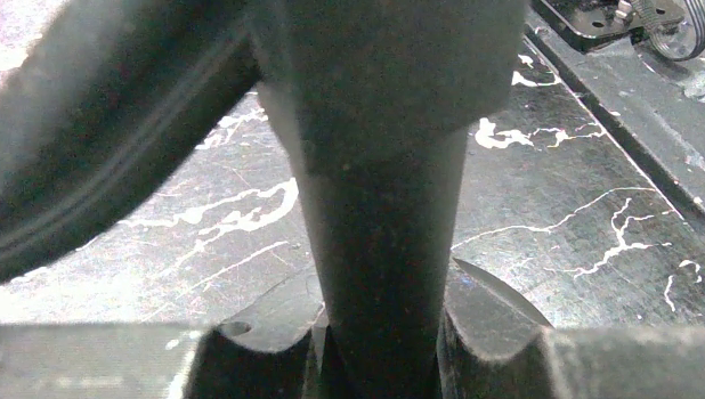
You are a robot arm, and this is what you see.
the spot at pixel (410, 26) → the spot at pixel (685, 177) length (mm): 202
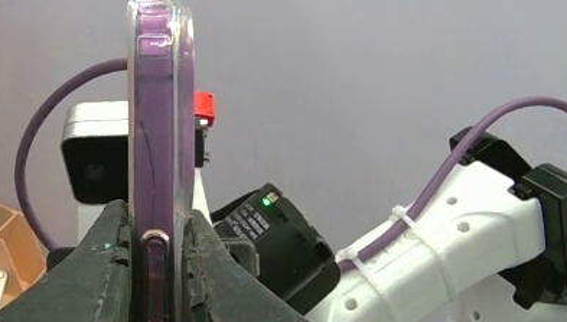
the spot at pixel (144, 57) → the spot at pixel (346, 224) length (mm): 699
